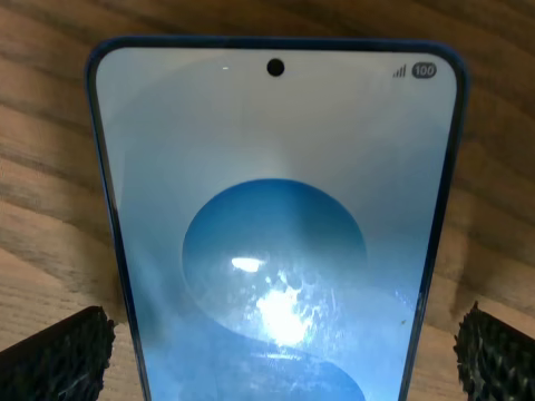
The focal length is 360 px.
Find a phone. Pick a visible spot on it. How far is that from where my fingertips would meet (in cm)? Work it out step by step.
Where the fingertips would meet: at (284, 329), depth ≈ 9.5 cm
Phone: at (279, 139), depth ≈ 7.4 cm
Ahead = object depth - fingertip depth = 7.4 - 9.5 = -2.1 cm
Right of the fingertips ≈ -0.1 cm
Down from the fingertips ≈ -4.6 cm
Straight-line distance = √(ahead² + right² + down²) = √((-2.1)² + (-0.1)² + (-4.6)²) = 5.1 cm
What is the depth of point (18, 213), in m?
0.09
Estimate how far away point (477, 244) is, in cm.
9.5
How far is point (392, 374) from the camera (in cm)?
9.9
